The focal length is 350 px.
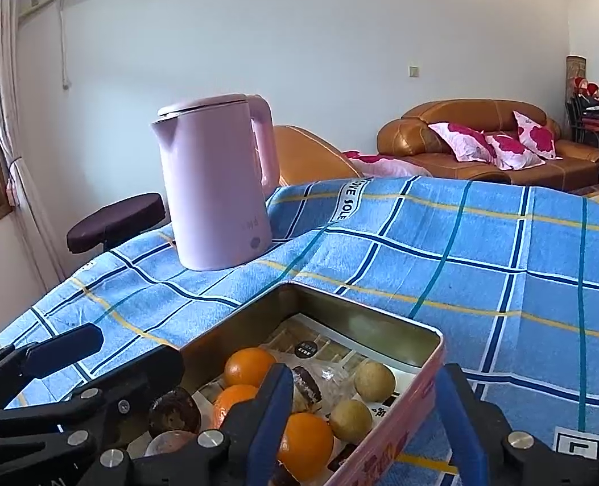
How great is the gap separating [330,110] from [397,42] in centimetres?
80.1

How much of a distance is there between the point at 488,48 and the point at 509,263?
3.250 m

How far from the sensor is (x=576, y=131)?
2730mm

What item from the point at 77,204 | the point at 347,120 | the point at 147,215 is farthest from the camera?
the point at 347,120

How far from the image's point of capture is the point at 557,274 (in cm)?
28.4

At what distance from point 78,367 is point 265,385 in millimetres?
294

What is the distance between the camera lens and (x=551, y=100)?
9.609 ft

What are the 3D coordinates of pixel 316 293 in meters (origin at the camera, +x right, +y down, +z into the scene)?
(0.013, 0.039, 0.272)

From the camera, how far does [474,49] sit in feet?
8.232

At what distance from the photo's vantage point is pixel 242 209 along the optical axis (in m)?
0.436

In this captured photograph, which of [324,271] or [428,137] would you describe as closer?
[324,271]

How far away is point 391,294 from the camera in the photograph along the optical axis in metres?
0.322

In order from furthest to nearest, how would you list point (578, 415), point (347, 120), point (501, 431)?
point (347, 120) → point (578, 415) → point (501, 431)

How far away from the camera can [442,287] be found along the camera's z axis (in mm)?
316

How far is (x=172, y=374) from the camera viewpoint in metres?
0.134

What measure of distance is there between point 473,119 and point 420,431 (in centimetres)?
278.6

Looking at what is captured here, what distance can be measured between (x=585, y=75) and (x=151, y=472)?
15.607ft

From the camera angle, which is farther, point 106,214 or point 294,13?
point 294,13

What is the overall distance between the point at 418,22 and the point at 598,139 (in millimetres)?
2176

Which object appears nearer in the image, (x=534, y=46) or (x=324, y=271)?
(x=324, y=271)

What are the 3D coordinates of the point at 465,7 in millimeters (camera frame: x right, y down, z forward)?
(1331, -2176, 2337)

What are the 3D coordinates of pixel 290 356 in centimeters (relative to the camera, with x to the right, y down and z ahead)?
(-0.8, 8.9, 26.8)

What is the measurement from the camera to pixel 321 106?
91.63 inches
